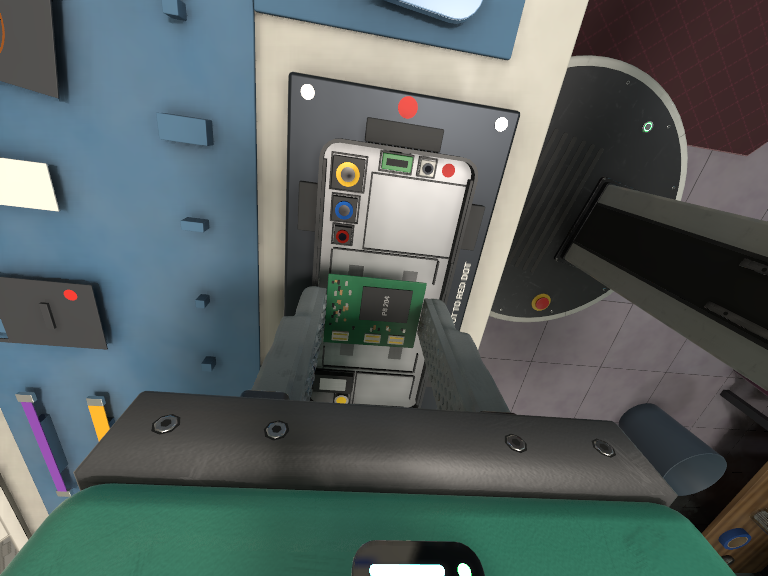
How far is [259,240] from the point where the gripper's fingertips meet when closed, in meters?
0.078

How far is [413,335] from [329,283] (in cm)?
5.0

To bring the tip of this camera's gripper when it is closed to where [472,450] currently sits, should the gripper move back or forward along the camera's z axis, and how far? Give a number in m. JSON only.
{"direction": "back", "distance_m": 0.095}

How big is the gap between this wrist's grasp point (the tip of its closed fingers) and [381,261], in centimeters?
3.1

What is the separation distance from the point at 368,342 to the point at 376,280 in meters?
0.033

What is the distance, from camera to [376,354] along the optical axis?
0.208 m

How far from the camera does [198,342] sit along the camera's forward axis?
0.685ft

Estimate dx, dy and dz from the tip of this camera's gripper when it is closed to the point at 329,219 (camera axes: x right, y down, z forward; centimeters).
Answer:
(-2.3, -4.6, 0.5)

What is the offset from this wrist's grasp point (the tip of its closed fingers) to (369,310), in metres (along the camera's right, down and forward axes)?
(-0.002, 0.000, -0.005)

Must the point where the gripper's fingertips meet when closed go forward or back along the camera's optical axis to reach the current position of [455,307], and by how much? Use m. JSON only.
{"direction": "forward", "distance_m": 0.036}

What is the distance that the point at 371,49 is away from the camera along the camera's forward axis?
0.152 meters

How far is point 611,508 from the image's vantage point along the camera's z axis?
0.201ft

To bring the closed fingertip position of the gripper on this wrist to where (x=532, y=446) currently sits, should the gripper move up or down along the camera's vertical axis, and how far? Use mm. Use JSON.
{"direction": "down", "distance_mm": 23}

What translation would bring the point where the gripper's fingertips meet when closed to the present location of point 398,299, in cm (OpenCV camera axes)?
(1.2, -0.6, -0.6)

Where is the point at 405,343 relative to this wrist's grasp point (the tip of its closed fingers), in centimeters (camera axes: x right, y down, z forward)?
(1.6, 1.7, 0.6)

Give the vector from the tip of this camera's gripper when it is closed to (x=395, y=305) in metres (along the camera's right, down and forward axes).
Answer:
(0.011, -0.003, -0.005)

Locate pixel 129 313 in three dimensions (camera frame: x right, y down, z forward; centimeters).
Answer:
(-15.0, 1.5, 19.7)

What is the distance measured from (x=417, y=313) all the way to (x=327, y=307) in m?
0.044

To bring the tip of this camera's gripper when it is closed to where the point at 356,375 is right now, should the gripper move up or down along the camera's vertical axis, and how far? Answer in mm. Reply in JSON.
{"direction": "down", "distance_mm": 44}

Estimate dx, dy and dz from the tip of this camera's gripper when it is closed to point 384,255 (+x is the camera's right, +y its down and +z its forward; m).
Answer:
(0.005, -0.029, 0.016)
